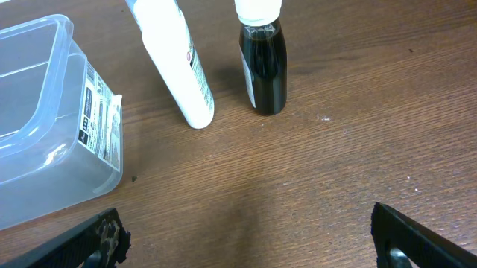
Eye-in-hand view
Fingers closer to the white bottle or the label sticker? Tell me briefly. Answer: The white bottle, it's closer.
